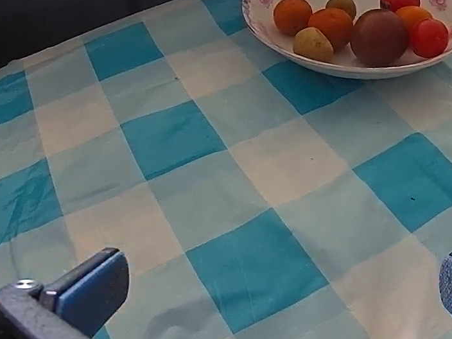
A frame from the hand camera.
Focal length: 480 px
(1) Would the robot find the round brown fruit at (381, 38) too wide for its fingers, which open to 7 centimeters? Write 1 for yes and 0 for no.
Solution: 0
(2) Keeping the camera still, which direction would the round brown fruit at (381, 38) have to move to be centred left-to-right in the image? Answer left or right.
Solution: left
